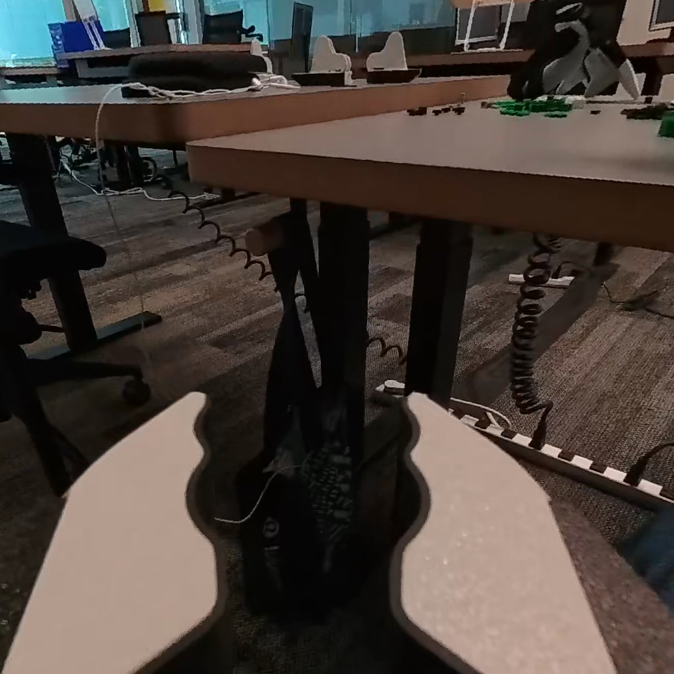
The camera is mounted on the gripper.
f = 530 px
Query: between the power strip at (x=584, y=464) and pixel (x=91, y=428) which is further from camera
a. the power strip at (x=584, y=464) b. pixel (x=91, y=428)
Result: b. pixel (x=91, y=428)
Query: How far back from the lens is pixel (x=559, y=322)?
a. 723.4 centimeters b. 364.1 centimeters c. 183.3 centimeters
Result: c. 183.3 centimeters
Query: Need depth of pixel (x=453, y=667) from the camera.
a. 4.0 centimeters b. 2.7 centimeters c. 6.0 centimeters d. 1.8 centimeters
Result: c. 6.0 centimeters
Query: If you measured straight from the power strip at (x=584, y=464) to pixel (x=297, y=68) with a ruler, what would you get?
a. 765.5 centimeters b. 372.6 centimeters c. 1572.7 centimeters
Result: b. 372.6 centimeters
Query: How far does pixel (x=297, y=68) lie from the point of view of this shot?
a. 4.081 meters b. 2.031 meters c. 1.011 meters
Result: a. 4.081 meters
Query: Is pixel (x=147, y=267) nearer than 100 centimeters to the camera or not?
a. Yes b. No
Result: b. No
